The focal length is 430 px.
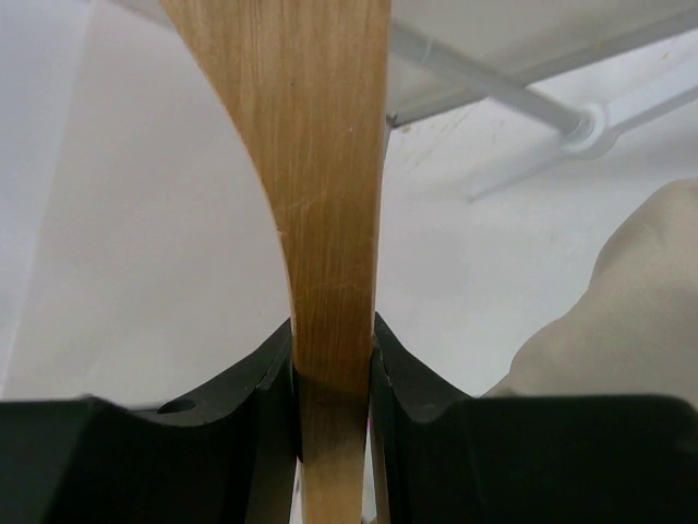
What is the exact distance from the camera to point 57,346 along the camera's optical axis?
2.243 feet

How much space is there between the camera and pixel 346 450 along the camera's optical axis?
11.5 cm

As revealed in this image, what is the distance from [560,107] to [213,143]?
0.580 m

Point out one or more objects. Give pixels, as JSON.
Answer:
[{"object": "hanger", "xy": [327, 164]}]

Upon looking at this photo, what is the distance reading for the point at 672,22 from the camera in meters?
0.433

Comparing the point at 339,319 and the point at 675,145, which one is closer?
the point at 339,319

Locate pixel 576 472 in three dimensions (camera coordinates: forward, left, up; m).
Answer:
(0.030, -0.016, -0.015)

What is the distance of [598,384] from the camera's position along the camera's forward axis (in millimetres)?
415

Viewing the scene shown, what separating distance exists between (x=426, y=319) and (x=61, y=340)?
585 mm

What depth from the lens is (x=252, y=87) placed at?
0.069 meters

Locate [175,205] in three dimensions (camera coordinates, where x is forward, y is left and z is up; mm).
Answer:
(756, 310, 105)

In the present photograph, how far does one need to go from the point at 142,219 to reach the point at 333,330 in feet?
2.398

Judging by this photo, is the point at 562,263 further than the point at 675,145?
Yes

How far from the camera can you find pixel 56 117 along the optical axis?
2.158 feet

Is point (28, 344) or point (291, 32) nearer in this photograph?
point (291, 32)

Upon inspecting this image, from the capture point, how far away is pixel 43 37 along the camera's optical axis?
2.106ft

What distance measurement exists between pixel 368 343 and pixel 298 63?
61mm

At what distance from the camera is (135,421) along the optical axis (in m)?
0.040
